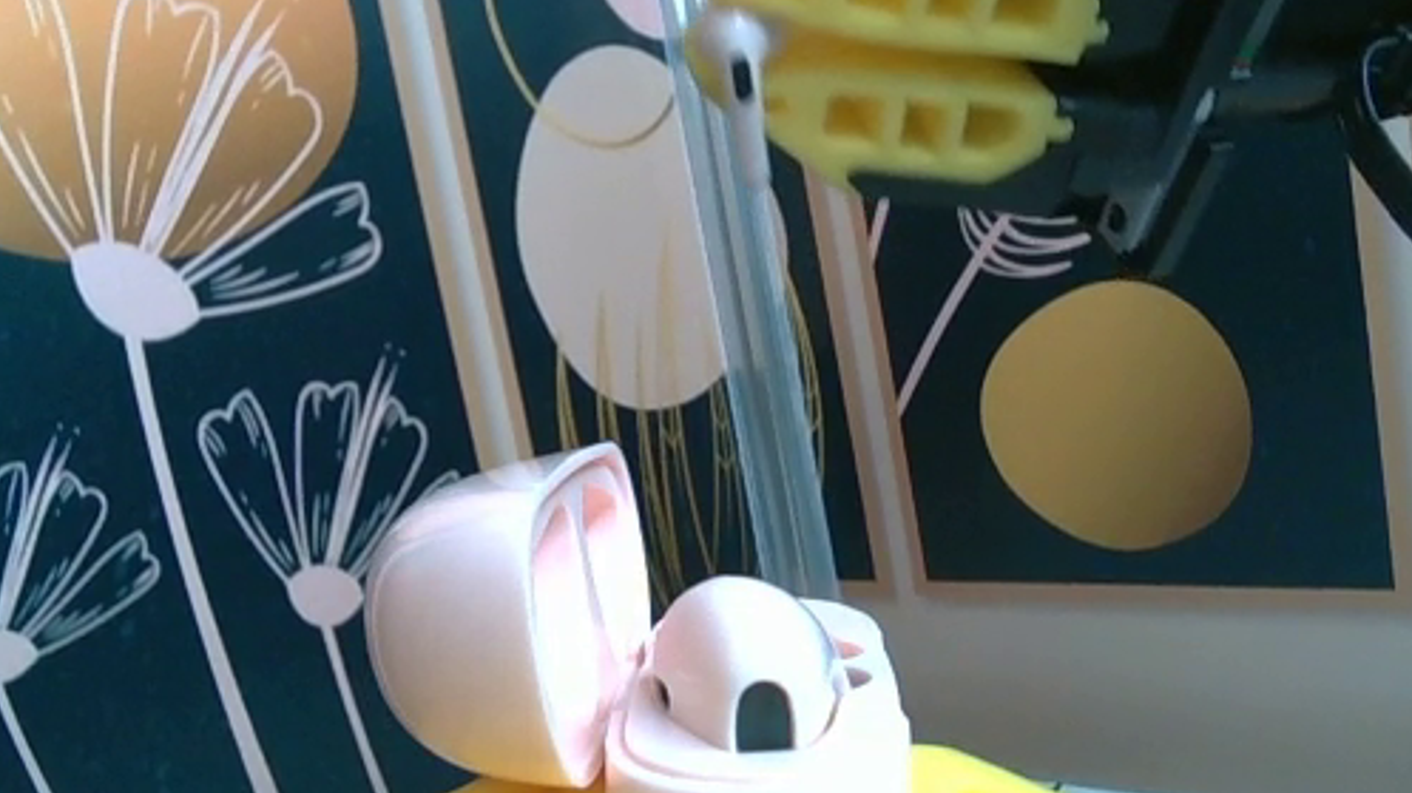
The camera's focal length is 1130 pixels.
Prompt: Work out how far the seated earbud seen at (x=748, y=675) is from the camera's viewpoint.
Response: approx. 2.7 in

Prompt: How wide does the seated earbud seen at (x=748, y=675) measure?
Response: approx. 0.5 in

